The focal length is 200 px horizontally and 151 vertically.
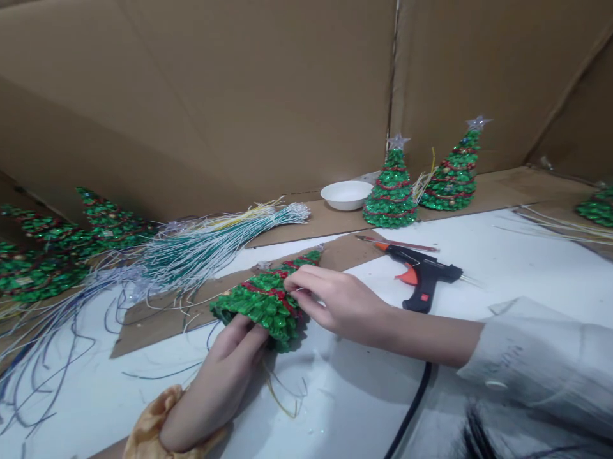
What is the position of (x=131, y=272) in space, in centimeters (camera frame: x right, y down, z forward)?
(-31.9, 10.4, 38.3)

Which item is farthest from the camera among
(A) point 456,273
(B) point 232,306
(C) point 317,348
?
(A) point 456,273

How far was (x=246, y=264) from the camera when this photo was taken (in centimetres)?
36.6

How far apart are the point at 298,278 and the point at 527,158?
683 mm

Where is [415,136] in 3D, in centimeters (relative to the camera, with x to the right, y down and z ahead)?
(22.8, -25.9, 41.2)

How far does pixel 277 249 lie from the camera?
389mm

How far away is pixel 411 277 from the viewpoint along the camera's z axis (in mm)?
269

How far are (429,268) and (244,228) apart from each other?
0.339m

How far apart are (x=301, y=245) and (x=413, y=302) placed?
0.708 feet

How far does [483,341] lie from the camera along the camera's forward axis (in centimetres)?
14.9

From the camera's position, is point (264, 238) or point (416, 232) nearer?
point (416, 232)

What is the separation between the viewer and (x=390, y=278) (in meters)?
0.283

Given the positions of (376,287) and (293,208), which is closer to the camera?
(376,287)

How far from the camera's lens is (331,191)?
448 mm

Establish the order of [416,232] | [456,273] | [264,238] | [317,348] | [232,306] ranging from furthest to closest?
1. [264,238]
2. [416,232]
3. [456,273]
4. [317,348]
5. [232,306]

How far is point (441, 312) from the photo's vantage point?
0.753 feet

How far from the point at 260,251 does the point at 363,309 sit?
26.3cm

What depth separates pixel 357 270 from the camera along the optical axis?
1.007ft

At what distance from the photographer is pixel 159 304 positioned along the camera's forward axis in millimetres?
323

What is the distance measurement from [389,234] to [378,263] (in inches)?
3.48

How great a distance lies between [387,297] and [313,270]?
0.130 meters

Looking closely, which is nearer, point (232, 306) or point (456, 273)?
point (232, 306)

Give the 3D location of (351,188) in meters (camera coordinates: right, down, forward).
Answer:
(0.099, -0.120, 0.443)
